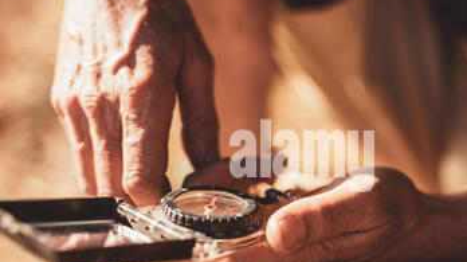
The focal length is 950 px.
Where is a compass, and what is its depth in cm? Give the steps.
Pixel: (214, 211)
Endpoints: (161, 203), (262, 219)
Span in the image = sqrt((262 - 161)**2 + (219 - 203)**2) = 102 px
Actual span ~ 5.2 cm
Distance from the camera = focal length * actual span / span in the image = 950 * 5.2 / 102 = 48.4 cm
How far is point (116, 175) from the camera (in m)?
0.52
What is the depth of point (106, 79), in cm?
53.7
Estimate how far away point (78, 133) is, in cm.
54.6
